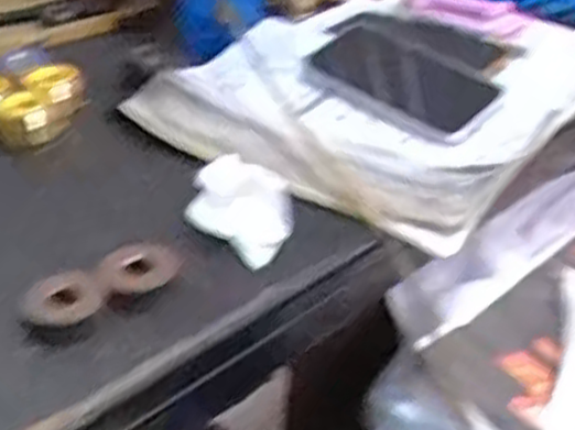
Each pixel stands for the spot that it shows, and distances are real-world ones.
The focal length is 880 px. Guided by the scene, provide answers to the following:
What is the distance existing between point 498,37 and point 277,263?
32.6cm

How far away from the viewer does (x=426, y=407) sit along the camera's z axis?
1.947 ft

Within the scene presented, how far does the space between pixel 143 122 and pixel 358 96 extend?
154 mm

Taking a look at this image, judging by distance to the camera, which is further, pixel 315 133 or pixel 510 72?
pixel 510 72

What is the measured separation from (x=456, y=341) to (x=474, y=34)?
25.7 cm

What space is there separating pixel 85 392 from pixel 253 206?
0.148 metres

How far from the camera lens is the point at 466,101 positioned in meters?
0.616

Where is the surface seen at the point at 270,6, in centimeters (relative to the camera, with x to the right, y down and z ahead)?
(-1.6, -19.4, 81.1)

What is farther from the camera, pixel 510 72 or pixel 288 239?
pixel 510 72

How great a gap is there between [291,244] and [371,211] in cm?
5.8

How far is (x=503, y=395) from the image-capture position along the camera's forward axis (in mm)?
610

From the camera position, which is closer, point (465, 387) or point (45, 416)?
point (45, 416)

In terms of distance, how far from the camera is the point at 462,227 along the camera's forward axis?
532 millimetres

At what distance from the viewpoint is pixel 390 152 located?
1.878ft

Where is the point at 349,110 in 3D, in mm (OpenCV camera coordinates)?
(45, -75, 625)

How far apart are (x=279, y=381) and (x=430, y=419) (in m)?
0.111

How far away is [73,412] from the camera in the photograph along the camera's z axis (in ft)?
1.363

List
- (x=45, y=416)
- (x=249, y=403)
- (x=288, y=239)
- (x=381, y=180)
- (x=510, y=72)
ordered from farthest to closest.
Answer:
(x=510, y=72) → (x=249, y=403) → (x=381, y=180) → (x=288, y=239) → (x=45, y=416)

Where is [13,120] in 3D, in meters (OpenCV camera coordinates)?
(-0.185, -0.064, 0.608)

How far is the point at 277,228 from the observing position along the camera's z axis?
0.511m

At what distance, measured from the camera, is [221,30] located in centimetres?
72.2

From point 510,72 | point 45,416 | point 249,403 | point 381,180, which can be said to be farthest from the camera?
point 510,72

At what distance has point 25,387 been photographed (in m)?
0.418
